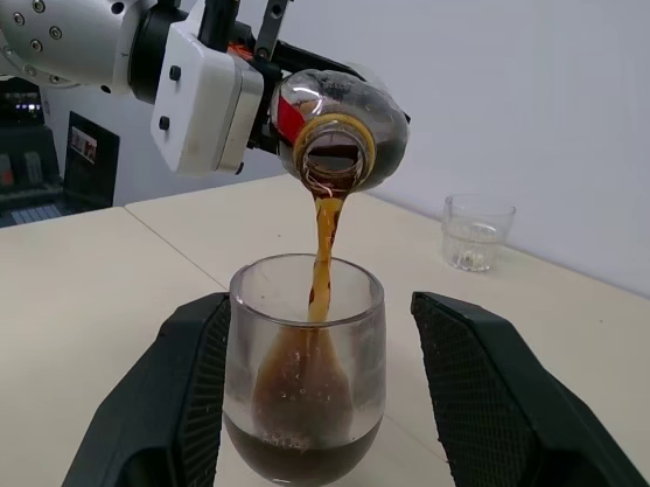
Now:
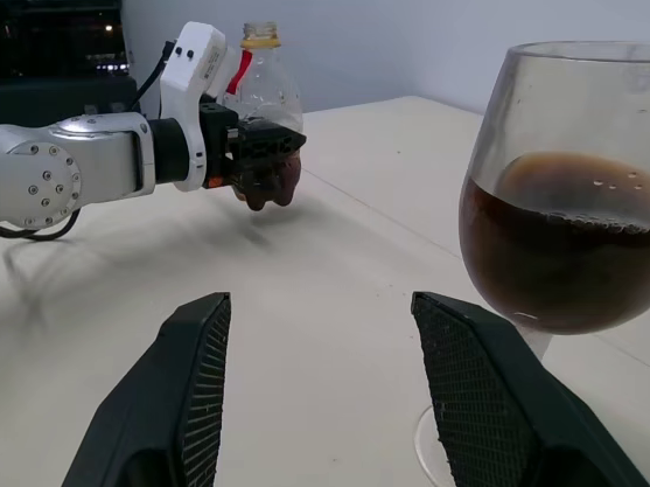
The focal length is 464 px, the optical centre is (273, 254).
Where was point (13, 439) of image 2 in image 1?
out of view
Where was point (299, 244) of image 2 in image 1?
hidden
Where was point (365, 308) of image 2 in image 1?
hidden
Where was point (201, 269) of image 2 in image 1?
[105, 354]
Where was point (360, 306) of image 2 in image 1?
hidden
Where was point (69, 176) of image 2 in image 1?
moved
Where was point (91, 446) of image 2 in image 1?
on the gripper
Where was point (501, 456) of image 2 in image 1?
on the gripper
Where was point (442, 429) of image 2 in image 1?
on the gripper
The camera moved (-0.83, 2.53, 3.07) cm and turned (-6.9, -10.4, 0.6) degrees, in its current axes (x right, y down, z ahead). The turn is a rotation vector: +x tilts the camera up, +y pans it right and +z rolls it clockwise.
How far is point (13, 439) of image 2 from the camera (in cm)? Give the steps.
Match in image 1: out of view, so can't triangulate
Depth ≈ 24.6 cm
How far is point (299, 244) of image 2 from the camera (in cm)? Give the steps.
Match in image 1: hidden, so can't triangulate
Depth ≈ 41.8 cm
